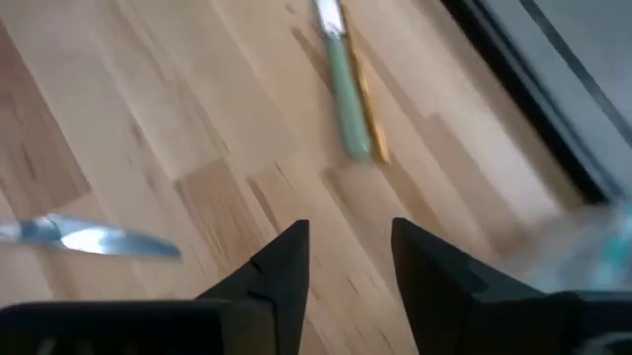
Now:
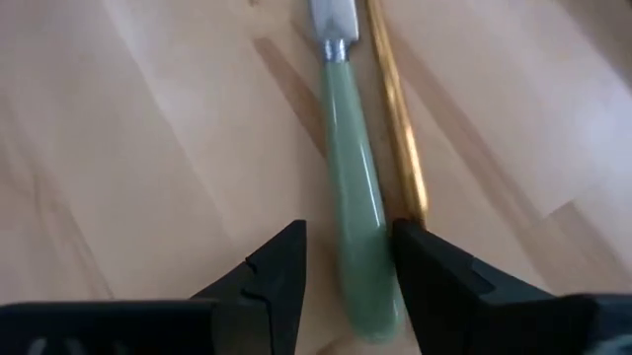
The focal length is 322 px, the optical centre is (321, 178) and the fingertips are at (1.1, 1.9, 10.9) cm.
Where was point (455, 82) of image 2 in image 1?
[387, 57]
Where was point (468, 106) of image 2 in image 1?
[393, 70]
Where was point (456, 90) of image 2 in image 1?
[387, 61]
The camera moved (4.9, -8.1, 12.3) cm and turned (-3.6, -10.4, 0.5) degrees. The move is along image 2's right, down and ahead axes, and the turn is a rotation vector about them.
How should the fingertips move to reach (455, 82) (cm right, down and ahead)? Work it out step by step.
Match in image 1: (387, 57)
Lens distortion: small
With the camera's turn undone = (387, 57) rotated by (3.6, 10.4, -0.5) degrees = (453, 25)
Shift in y = 25 - 82 = -57 px
Pixels from centre = 25 - 178 = -153 px
Depth = (focal length * move down - pixels from centre * move ahead) / shift = (322 * (-8.1) - (-153) * 12.3) / (-57) = (-2608.2 - (-1881.9)) / (-57) = -726.3 / (-57) = 12.7 cm
Right of the camera = (x - centre x) * depth / focal length = (455 - 321) * 12.7 / 322 = 5.3 cm
Down from the camera = (y - centre y) * depth / focal length = (82 - 178) * 12.7 / 322 = -3.8 cm
From the fingertips = (right, down, depth) - fingertips = (5.3, -3.8, 12.7) - (1.1, 1.9, 10.9) = (4.2, -5.7, 1.8) cm
Would the fingertips close on that exact spot? no
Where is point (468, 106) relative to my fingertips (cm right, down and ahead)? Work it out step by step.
Match in image 1: (393, 70)
Lens distortion: small
With the camera's turn undone = (393, 70) rotated by (3.6, 10.4, -0.5) degrees = (459, 39)
Shift in y = 39 - 106 = -67 px
Pixels from centre = 39 - 178 = -139 px
Depth = (focal length * move down - pixels from centre * move ahead) / shift = (322 * (-8.1) - (-139) * 12.3) / (-67) = (-2608.2 - (-1709.7)) / (-67) = -898.5 / (-67) = 13.4 cm
Right of the camera = (x - centre x) * depth / focal length = (468 - 321) * 13.4 / 322 = 6.1 cm
Down from the camera = (y - centre y) * depth / focal length = (106 - 178) * 13.4 / 322 = -3.0 cm
From the fingertips = (right, down, depth) - fingertips = (6.1, -3.0, 13.4) - (1.1, 1.9, 10.9) = (5.0, -4.9, 2.5) cm
Would the fingertips close on that exact spot? no
